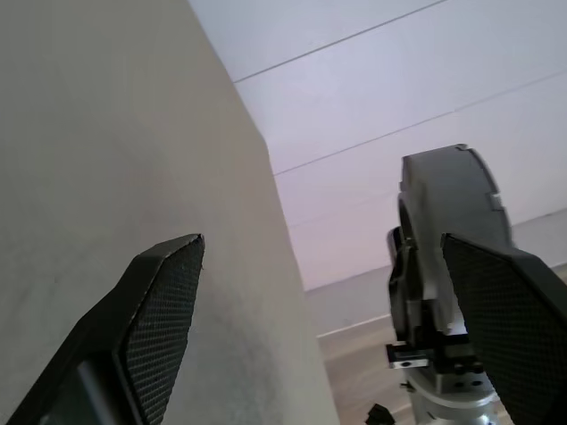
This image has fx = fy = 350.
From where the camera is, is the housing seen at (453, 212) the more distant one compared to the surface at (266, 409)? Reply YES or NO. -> NO
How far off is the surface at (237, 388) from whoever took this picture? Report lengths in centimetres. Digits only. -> 25.0
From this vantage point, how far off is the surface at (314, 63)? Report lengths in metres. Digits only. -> 0.702
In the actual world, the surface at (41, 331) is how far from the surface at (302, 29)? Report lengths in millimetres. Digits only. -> 671
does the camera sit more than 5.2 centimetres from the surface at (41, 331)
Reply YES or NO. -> YES
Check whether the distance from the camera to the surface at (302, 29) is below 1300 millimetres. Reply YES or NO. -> YES
